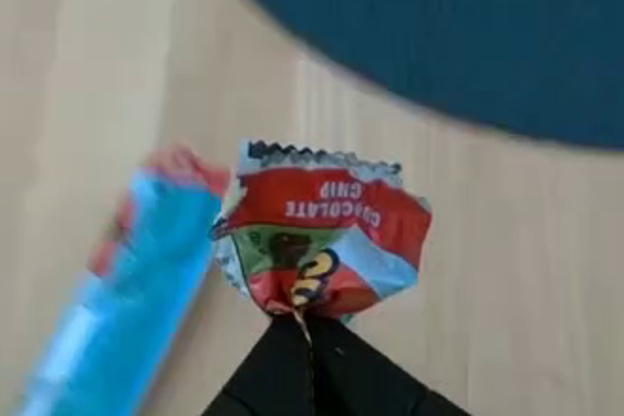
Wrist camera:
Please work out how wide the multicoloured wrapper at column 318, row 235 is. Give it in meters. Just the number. 0.035
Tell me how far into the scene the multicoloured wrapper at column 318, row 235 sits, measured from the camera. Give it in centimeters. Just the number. 9.9
